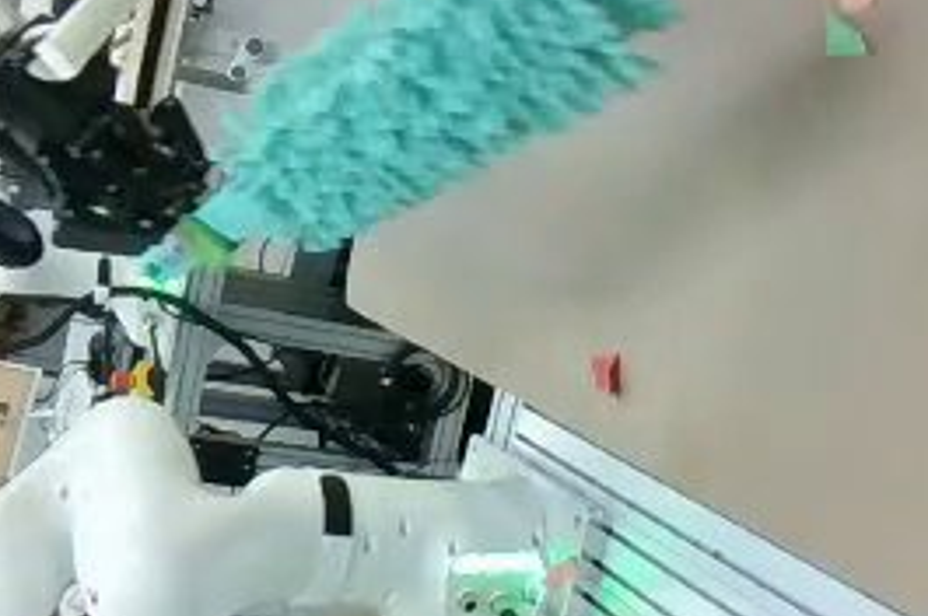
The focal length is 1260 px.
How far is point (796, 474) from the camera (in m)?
0.601
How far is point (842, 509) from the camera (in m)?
0.569
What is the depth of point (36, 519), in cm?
91.6
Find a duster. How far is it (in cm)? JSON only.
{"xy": [439, 75], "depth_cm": 57.9}
